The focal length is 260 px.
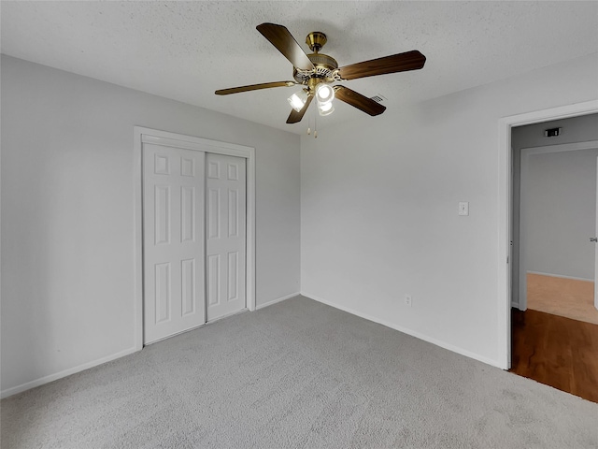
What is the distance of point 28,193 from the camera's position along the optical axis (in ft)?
6.30

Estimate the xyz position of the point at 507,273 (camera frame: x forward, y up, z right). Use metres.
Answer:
(2.18, -0.41, 1.75)

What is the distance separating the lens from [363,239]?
3170mm

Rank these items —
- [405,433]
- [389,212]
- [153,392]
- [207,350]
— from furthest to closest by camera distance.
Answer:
[389,212], [207,350], [153,392], [405,433]

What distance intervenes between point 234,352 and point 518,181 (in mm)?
3952

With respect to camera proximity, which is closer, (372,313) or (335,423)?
(335,423)

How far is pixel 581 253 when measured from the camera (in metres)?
4.62

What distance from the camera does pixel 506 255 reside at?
217cm

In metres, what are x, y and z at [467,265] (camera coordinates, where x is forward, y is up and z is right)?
(2.39, -0.37, 1.55)

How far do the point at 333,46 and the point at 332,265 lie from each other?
251cm

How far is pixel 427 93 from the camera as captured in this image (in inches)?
95.7

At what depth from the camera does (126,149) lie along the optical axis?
2342 mm

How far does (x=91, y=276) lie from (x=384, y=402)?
2.51m

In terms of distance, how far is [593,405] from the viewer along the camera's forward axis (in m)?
1.74

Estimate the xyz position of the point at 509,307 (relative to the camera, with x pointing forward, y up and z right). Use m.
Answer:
(2.19, -0.70, 1.78)

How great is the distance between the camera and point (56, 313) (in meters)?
2.05

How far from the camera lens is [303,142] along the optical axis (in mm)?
3865

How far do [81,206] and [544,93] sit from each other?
374 centimetres

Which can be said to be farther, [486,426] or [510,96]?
[510,96]

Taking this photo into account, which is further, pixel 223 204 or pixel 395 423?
pixel 223 204

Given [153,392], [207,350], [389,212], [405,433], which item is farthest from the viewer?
[389,212]

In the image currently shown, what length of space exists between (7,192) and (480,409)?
3589mm

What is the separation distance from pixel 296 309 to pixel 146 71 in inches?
116
